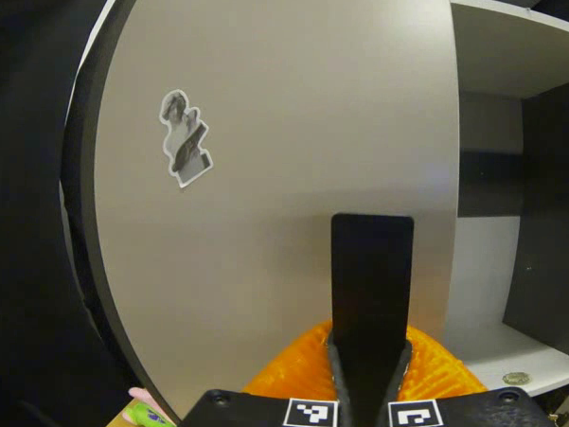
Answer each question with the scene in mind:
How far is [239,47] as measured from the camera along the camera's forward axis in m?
0.168

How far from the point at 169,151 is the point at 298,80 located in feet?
0.312

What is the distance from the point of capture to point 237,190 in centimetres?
17.9

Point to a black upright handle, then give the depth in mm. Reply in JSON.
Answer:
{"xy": [371, 280], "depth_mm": 114}

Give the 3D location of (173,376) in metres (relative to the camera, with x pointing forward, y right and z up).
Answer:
(0.223, -0.110, -0.162)

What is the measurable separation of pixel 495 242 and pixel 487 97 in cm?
27.1

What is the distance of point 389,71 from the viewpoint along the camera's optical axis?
0.153m

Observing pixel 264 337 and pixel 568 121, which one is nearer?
pixel 264 337

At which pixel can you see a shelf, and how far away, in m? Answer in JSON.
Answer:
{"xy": [524, 39], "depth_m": 0.166}

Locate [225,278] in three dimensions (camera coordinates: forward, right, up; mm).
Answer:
(190, -39, -47)

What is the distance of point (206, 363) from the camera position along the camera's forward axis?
20.9 cm

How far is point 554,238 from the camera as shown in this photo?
281mm

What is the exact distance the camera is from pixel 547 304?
28.3 centimetres

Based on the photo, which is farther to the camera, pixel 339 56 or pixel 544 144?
pixel 544 144

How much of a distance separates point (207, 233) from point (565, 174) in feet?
1.330

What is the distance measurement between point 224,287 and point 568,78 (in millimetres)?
441

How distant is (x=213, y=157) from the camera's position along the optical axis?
0.179m

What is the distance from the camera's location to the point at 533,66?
21.5cm

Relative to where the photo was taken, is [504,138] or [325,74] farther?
[504,138]
